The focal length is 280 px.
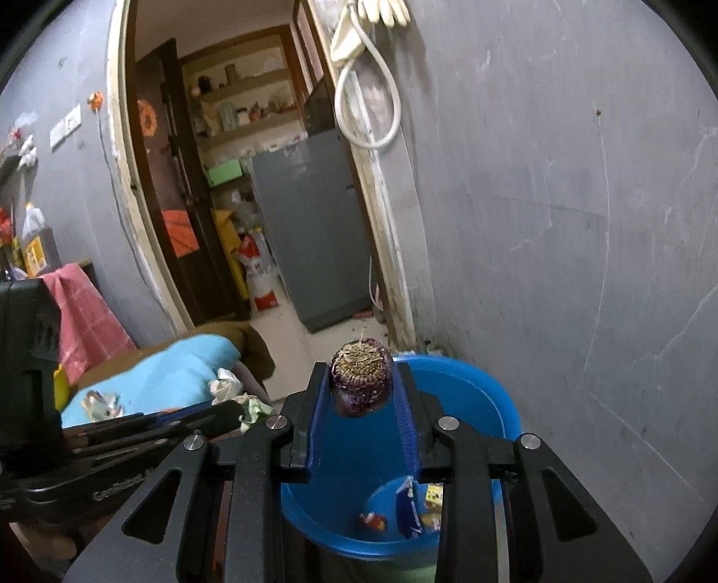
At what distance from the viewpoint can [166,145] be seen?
113.0 centimetres

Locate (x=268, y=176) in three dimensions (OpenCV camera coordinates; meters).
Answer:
(-0.355, -0.491, 0.996)

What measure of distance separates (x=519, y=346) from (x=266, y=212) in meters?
1.008

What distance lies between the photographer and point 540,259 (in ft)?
1.318

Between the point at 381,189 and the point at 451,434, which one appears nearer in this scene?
the point at 451,434

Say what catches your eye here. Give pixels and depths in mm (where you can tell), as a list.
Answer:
- grey fridge (310, 224): 1126 mm
- doorway (251, 202)

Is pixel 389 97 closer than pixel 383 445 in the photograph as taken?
No

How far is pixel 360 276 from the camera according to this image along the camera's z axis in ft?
4.162

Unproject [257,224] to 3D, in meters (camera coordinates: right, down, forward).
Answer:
(-0.636, -0.475, 1.653)

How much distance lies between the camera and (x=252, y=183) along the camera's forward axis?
3.250 feet

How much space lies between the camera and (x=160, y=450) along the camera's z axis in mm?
80

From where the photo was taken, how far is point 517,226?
436 mm

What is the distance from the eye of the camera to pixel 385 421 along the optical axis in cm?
40.3

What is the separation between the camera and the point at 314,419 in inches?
3.18

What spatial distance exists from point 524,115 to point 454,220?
0.358m

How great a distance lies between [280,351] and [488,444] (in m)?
1.294

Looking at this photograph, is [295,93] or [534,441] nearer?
[534,441]

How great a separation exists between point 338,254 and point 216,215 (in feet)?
2.882
